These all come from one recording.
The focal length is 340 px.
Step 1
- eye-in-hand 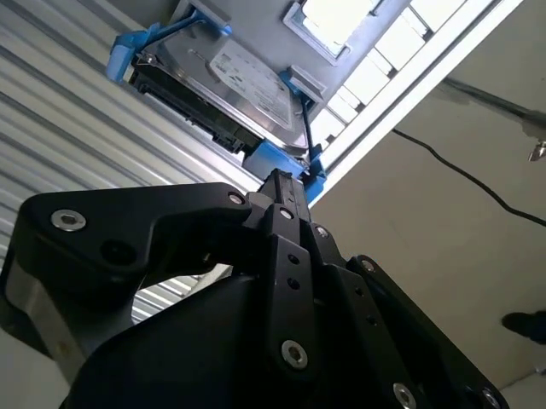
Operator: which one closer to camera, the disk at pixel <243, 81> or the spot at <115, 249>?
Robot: The spot at <115, 249>
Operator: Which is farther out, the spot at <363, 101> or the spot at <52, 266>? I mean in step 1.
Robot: The spot at <363, 101>
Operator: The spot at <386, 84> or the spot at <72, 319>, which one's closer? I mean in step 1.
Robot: The spot at <72, 319>
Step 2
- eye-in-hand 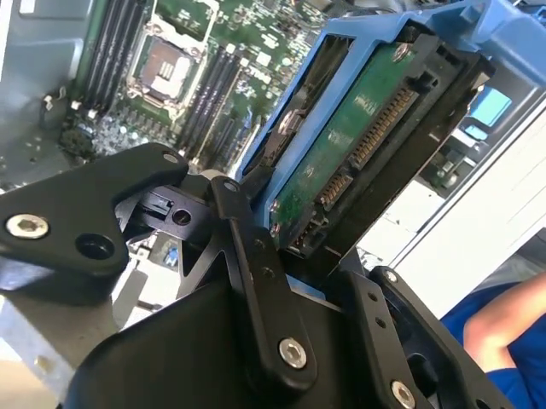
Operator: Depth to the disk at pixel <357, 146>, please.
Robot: 10.0 cm
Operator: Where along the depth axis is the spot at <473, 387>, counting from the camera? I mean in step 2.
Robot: 8.6 cm
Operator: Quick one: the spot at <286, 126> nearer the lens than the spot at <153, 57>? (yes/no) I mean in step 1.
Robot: No
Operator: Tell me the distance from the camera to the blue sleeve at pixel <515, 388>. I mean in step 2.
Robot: 73.3 cm
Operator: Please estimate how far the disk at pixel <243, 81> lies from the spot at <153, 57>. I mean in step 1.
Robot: 6.2 cm
